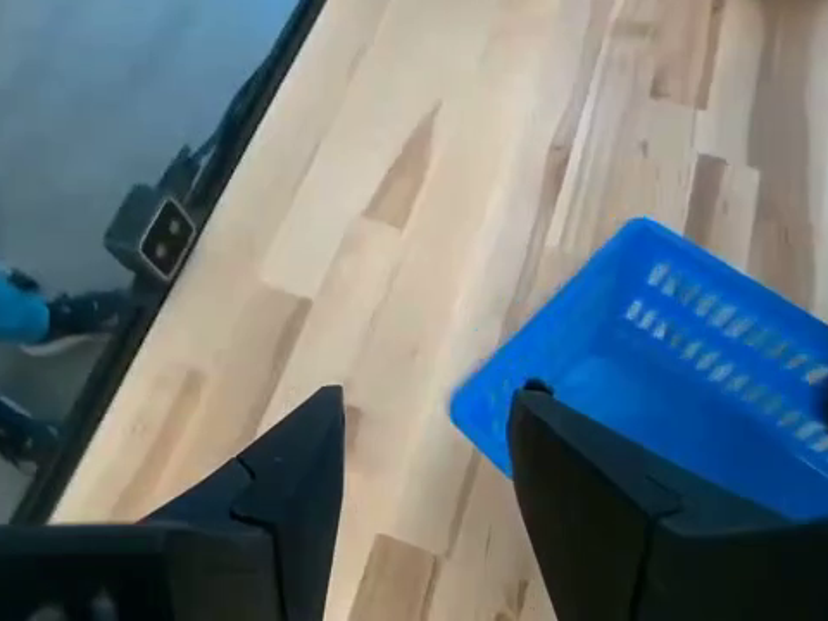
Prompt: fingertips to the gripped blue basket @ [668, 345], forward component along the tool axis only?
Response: 20.8 cm

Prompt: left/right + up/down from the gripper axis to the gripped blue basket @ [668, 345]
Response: right 16.2 cm / down 7.8 cm

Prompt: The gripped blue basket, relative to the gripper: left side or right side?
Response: right

